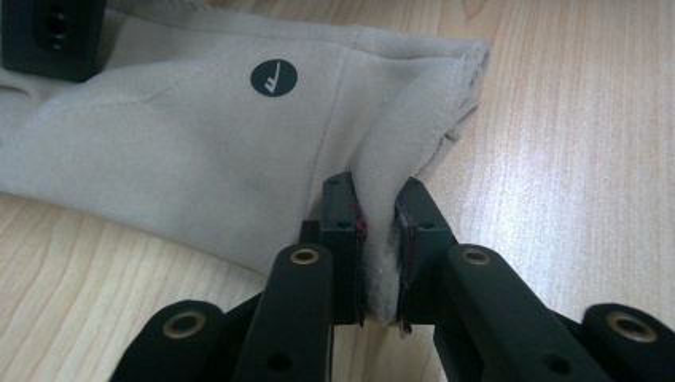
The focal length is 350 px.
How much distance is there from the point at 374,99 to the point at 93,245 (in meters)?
0.115

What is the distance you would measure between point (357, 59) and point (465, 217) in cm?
6.7

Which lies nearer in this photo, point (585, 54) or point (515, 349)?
point (515, 349)

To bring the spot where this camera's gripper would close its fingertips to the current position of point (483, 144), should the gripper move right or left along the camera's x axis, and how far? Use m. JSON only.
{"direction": "right", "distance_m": 0.043}

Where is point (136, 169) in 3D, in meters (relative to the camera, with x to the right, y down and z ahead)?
(-0.068, -0.007, 0.116)

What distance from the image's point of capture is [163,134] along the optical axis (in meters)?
0.120

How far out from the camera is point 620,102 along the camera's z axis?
0.409ft

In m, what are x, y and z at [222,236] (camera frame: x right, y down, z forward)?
(-0.035, 0.013, 0.103)

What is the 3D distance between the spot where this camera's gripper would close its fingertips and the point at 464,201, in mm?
34

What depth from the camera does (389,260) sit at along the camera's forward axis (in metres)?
0.087

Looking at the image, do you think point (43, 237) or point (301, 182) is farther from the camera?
point (43, 237)

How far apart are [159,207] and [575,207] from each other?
0.444ft

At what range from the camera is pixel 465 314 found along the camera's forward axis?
0.200ft

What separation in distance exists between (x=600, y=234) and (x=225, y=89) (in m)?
0.135

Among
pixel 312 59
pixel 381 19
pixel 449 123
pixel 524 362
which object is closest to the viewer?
pixel 524 362

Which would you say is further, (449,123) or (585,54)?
(585,54)

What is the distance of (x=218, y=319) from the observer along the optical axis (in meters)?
0.059

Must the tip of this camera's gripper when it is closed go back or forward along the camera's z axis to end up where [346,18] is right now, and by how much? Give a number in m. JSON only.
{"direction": "forward", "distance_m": 0.039}

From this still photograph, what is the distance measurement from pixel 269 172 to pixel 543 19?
128 millimetres

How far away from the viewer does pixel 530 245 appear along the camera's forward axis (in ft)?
0.363

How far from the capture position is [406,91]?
0.368 feet

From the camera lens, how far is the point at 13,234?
131 mm

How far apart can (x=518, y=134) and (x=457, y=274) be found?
0.264 ft

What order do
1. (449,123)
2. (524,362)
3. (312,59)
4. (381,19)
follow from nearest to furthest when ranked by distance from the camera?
(524,362) → (449,123) → (312,59) → (381,19)

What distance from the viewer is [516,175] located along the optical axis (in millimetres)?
119

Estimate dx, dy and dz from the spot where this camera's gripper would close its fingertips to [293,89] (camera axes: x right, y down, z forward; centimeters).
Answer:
(-2.5, -4.3, 0.9)

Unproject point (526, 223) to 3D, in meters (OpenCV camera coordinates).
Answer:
(0.062, 0.011, 0.113)
